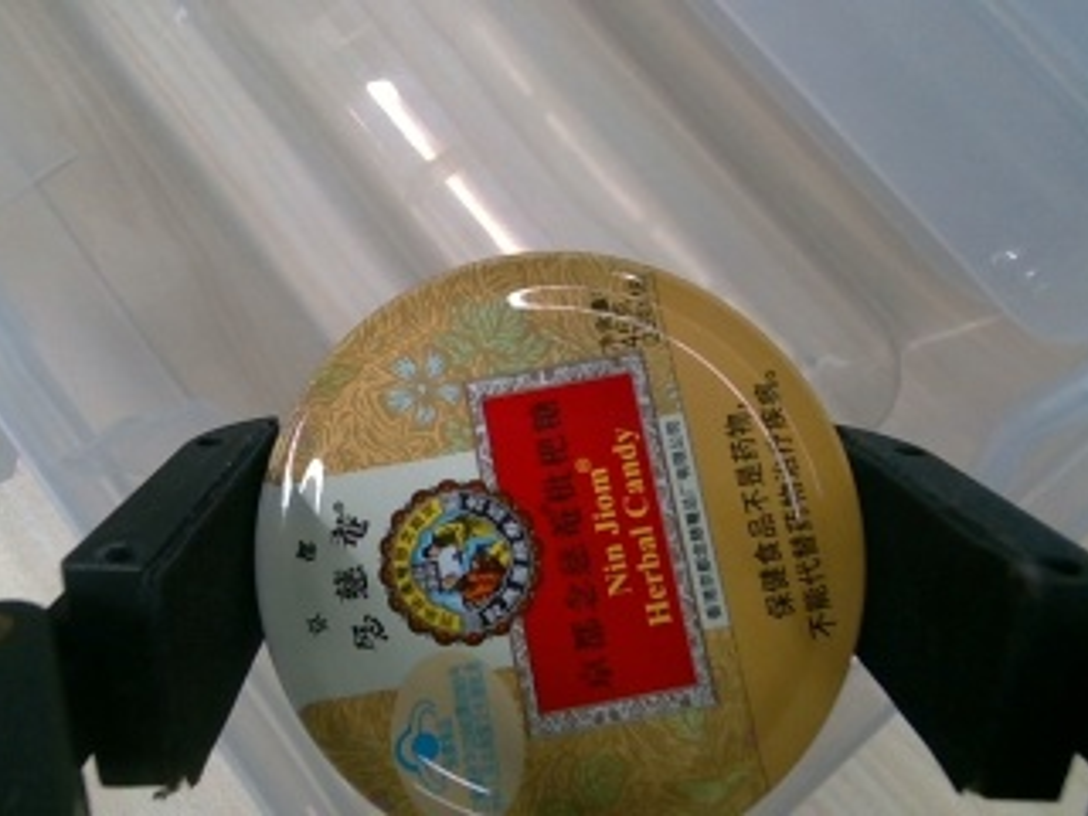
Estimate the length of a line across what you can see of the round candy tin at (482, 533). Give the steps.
True span ≈ 6.6 cm
Edges: (260, 533), (858, 533)
Apparent span = 858 − 260 = 598 px
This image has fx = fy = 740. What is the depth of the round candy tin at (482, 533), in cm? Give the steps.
Distance = focal length × true span / apparent span = 740 × 6.6 / 598 = 8.2 cm
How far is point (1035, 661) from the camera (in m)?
0.06
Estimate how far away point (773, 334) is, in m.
0.22
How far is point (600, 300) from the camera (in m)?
0.08
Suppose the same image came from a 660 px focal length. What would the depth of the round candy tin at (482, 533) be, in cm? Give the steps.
Distance = focal length × true span / apparent span = 660 × 6.6 / 598 = 7.3 cm
